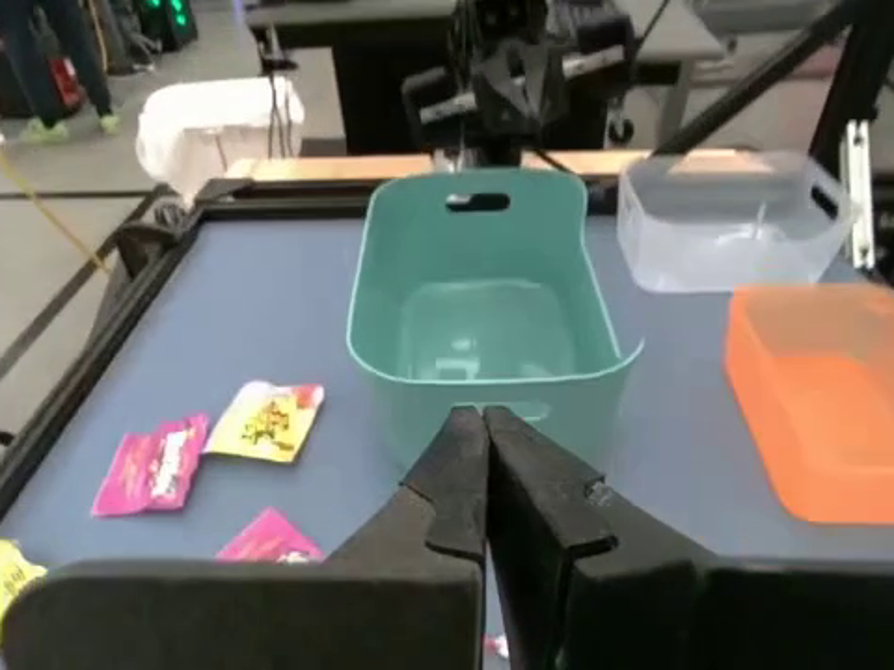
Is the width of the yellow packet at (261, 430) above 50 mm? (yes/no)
yes
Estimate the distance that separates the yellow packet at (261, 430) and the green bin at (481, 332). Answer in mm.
217
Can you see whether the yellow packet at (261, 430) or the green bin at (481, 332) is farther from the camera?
green bin
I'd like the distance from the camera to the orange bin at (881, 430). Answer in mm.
446
